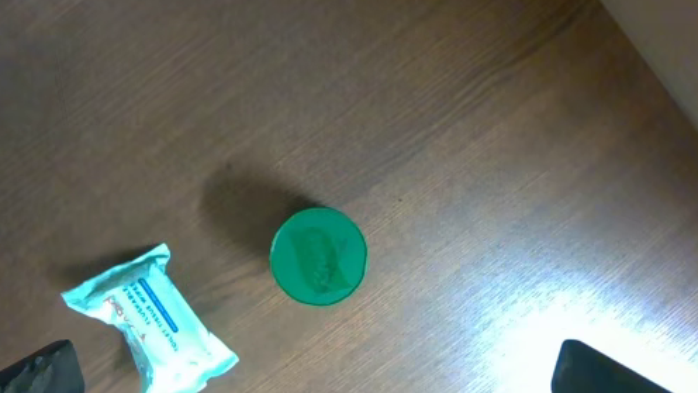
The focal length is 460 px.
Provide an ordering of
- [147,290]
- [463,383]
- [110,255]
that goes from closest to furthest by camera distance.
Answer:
[147,290] → [110,255] → [463,383]

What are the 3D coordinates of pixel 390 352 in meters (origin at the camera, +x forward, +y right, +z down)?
(0.391, 0.035, 0.133)

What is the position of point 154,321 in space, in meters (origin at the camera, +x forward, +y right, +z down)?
(0.330, -0.145, 0.093)

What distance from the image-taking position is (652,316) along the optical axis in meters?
0.41

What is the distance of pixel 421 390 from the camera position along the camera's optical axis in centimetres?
39.3

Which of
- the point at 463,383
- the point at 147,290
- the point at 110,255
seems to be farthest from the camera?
the point at 463,383

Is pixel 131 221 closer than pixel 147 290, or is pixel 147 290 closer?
pixel 147 290

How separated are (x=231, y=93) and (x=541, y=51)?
272 mm

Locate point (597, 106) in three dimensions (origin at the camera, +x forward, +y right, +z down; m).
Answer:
(0.414, 0.218, -0.079)

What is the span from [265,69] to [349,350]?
248 millimetres

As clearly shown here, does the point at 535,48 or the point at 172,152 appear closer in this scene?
the point at 172,152

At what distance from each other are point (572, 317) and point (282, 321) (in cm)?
25.1

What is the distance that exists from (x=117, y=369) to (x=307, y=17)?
33.7 cm

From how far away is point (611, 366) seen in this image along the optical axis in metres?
0.08

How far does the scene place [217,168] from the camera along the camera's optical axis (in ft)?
1.24

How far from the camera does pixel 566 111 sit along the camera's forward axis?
0.41 meters

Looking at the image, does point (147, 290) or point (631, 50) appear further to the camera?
point (631, 50)

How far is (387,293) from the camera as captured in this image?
0.39 m

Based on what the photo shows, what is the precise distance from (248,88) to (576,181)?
0.970ft

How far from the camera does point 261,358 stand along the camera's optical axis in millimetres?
379

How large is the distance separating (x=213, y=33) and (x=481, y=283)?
314mm

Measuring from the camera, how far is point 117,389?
36.6cm

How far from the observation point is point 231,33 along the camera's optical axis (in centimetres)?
38.2
